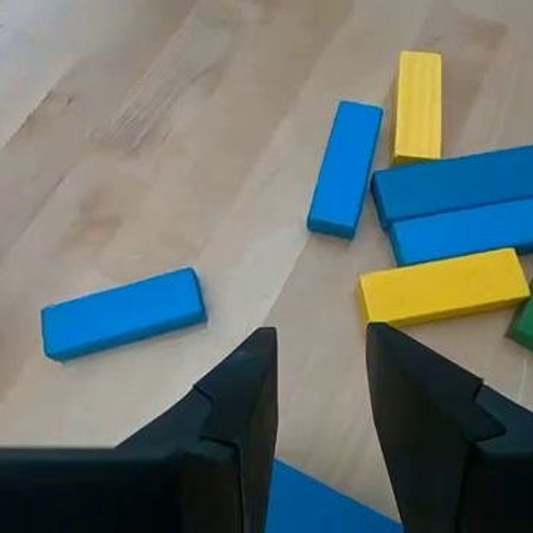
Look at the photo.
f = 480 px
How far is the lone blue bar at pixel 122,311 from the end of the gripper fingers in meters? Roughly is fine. 0.14m
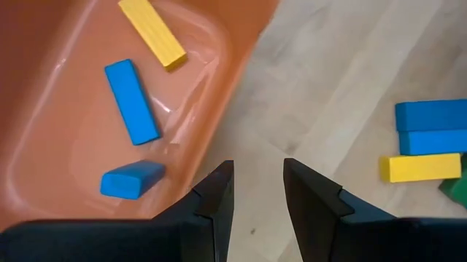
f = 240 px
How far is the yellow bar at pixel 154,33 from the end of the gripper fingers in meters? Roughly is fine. 0.17m
